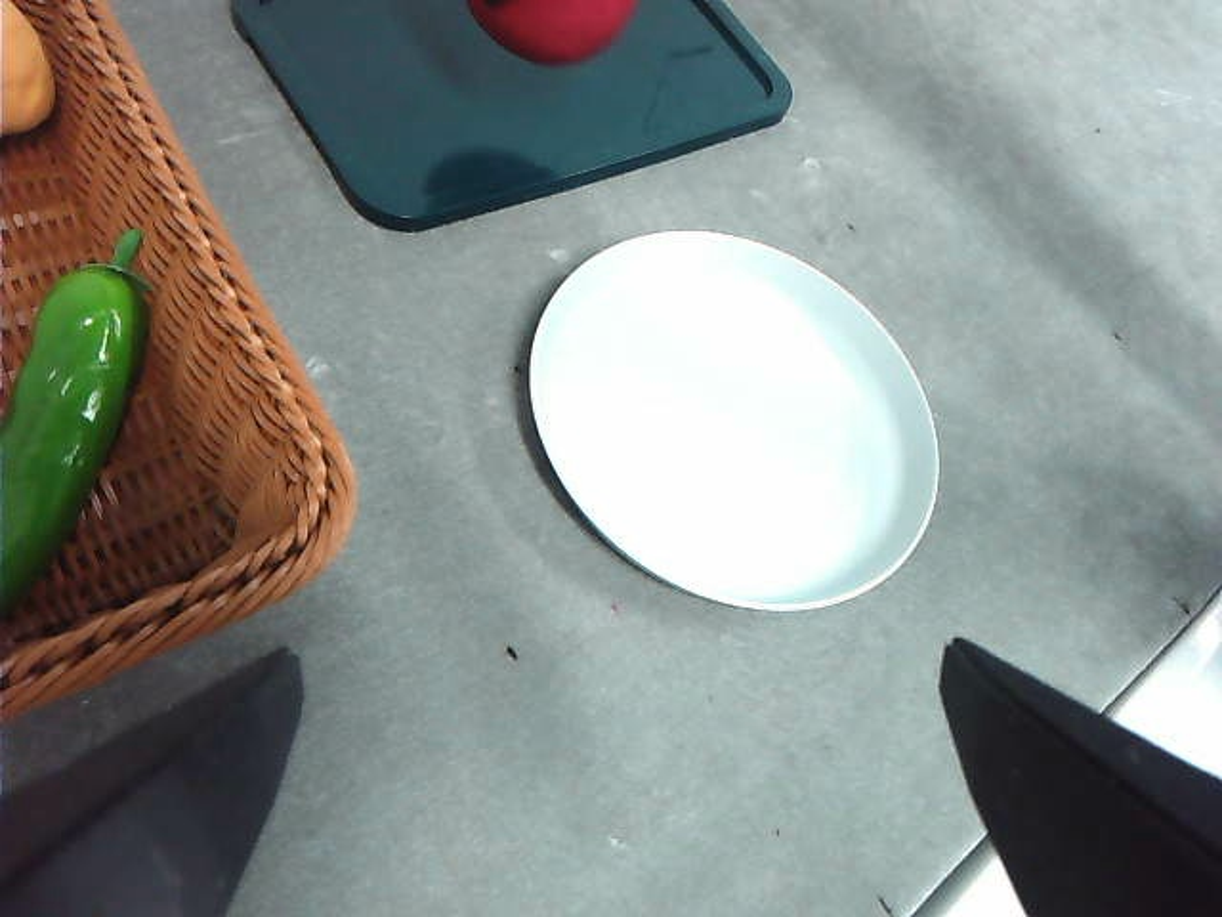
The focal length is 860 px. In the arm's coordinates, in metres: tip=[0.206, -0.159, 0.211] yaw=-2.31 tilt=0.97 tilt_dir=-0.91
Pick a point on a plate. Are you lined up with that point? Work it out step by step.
Plate: pixel (736, 421)
Going straight down, the gripper lands at: (487, 879)
Error right in the picture ≈ 0.092 m
Error up in the picture ≈ 0.185 m
Picture right, in the arm's axes = (cos(yaw), sin(yaw)) = (cos(-2.31), sin(-2.31)) = (-0.674, -0.739)
Picture up, in the arm's axes = (-sin(yaw), cos(yaw)) = (0.739, -0.674)
Move = error right × picture right + error up × picture up = 0.092 × (-0.674, -0.739) + 0.185 × (0.739, -0.674) = (0.075, -0.193) m
Goal = tip + move = (0.206, -0.159) + (0.075, -0.193) = (0.281, -0.352) m
Distance to move = √(0.075² + (-0.193)²) = 0.207 m
Lined up (within 0.02 m)? 0.207 ≥ 0.02, so no
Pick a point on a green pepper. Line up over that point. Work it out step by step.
Green pepper: pixel (62, 421)
Going straight down, the gripper lands at: (487, 879)
Error right in the picture ≈ -0.147 m
Error up in the picture ≈ 0.117 m
Picture right, in the arm's axes = (cos(yaw), sin(yaw)) = (cos(-2.31), sin(-2.31)) = (-0.674, -0.739)
Picture up, in the arm's axes = (-sin(yaw), cos(yaw)) = (0.739, -0.674)
Move = error right × picture right + error up × picture up = -0.147 × (-0.674, -0.739) + 0.117 × (0.739, -0.674) = (0.186, 0.030) m
Goal = tip + move = (0.206, -0.159) + (0.186, 0.030) = (0.392, -0.129) m
Distance to move = √(0.186² + 0.030²) = 0.188 m
Already lined up (within 0.02 m)? 0.188 ≥ 0.02, so no
